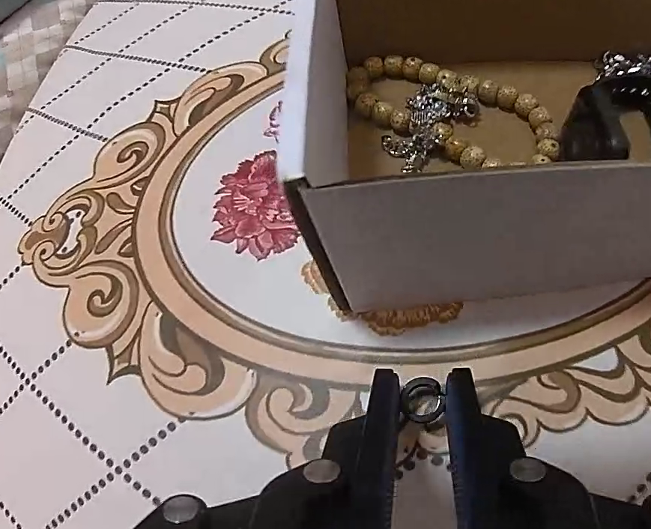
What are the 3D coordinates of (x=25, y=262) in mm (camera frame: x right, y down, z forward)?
(-151, -1, 194)

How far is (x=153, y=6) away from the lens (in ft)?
0.914

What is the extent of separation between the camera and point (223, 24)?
244 mm

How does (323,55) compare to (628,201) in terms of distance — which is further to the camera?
(323,55)

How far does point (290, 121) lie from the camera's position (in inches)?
3.76

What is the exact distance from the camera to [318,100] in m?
0.111

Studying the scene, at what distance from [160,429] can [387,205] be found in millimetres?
112

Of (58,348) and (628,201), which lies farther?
(58,348)

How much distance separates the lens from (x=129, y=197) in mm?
195

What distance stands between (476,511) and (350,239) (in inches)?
2.55

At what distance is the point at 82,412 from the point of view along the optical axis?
0.508 feet

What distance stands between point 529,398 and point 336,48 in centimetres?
13.9

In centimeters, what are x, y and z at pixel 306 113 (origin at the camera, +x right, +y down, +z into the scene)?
(-0.5, -3.2, 9.6)

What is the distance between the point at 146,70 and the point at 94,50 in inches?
2.99

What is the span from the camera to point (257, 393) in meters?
0.146

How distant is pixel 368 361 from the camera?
0.468ft

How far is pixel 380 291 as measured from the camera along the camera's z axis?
133 mm

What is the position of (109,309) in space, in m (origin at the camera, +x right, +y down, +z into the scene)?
(-0.088, 0.018, 0.171)

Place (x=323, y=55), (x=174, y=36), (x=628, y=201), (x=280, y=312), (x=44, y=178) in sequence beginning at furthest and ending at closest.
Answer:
(x=174, y=36), (x=44, y=178), (x=280, y=312), (x=323, y=55), (x=628, y=201)

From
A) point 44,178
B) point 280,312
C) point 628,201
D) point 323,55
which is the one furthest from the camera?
point 44,178

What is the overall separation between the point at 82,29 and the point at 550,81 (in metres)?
0.333

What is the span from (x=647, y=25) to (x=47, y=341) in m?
0.304

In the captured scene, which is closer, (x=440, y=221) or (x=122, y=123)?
(x=440, y=221)
